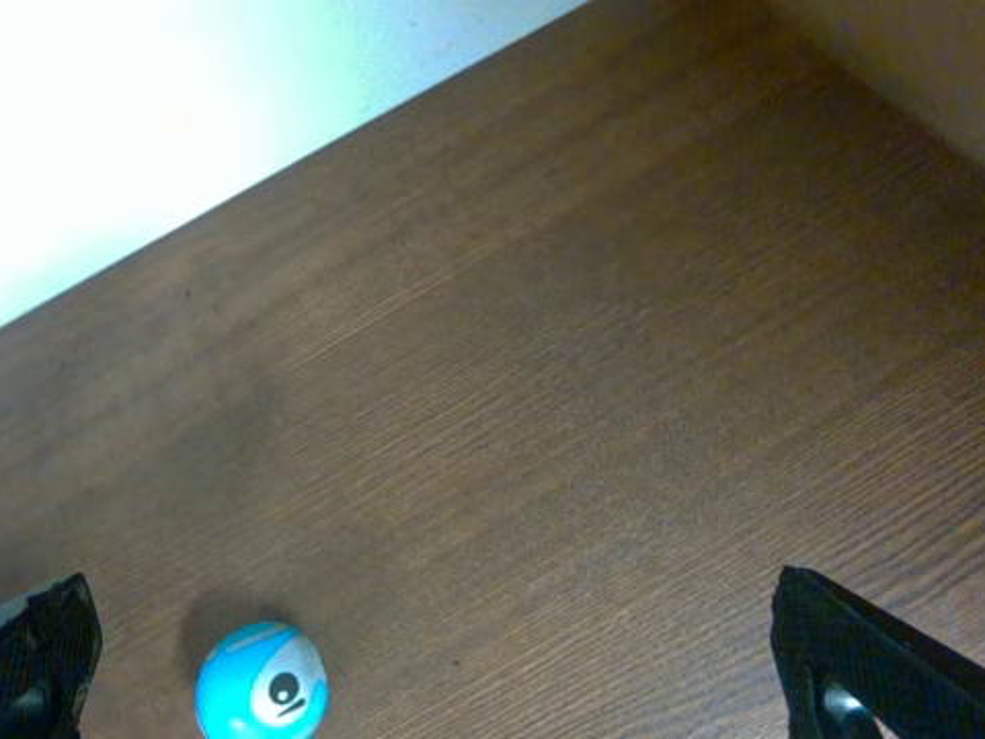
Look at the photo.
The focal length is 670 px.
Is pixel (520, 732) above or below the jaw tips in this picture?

Below

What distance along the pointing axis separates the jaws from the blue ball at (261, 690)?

About 12.6 cm

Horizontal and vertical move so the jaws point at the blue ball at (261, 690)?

Left by 6.6 cm and down by 17.0 cm

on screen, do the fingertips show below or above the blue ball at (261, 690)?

Above

